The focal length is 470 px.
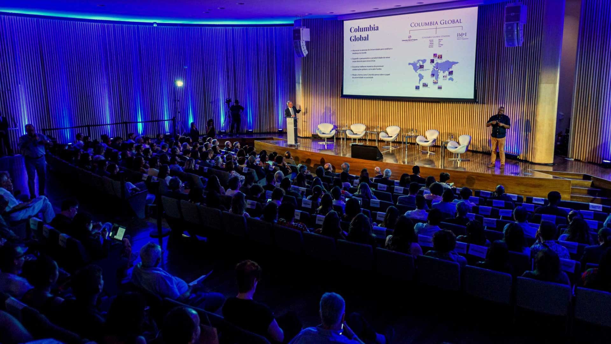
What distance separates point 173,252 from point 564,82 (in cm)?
1175

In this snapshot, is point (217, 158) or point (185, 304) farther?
point (217, 158)

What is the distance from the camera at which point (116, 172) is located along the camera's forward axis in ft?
26.9

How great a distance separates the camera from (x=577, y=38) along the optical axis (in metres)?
11.8

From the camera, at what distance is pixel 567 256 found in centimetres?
451

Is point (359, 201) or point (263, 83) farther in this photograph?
point (263, 83)

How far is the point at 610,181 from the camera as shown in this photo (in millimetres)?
9062

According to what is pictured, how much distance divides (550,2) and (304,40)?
6.59 m

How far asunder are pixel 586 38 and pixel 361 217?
8.93m

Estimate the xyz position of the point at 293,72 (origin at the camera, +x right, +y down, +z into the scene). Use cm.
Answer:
(-49, -395, 1855)

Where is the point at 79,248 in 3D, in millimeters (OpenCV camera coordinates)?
(-2148, 728, 4445)

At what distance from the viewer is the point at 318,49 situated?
1619 cm

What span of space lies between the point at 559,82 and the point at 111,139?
12837 mm

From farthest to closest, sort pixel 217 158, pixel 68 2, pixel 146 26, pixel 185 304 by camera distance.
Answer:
pixel 146 26
pixel 68 2
pixel 217 158
pixel 185 304

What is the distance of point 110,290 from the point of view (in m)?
4.67

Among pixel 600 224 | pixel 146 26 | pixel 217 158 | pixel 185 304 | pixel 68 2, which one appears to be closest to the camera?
pixel 185 304

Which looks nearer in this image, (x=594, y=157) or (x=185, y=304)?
(x=185, y=304)

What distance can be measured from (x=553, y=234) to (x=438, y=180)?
6186 millimetres

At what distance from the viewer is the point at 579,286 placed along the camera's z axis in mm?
3768

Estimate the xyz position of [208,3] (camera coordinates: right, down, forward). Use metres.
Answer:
(-2.56, -4.43, 12.30)

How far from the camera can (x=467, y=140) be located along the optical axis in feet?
38.5

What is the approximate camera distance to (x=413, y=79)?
13.8 meters

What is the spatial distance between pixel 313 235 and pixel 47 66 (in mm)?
13646
